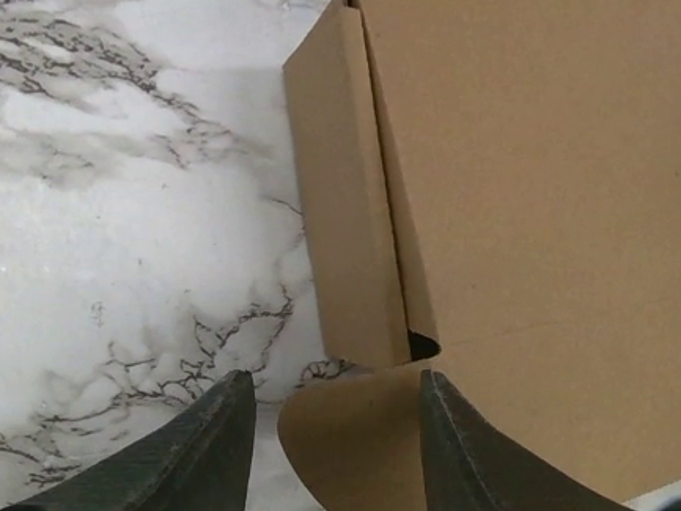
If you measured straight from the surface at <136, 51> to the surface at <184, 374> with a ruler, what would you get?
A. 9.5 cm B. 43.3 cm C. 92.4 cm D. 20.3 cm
A. 9.5 cm
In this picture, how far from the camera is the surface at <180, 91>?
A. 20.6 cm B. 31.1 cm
A. 20.6 cm
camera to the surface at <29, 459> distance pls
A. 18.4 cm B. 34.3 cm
A. 18.4 cm
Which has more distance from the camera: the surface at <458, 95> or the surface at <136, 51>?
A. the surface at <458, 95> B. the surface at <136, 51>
B. the surface at <136, 51>
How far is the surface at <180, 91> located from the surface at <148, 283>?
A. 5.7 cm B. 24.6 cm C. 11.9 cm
A. 5.7 cm
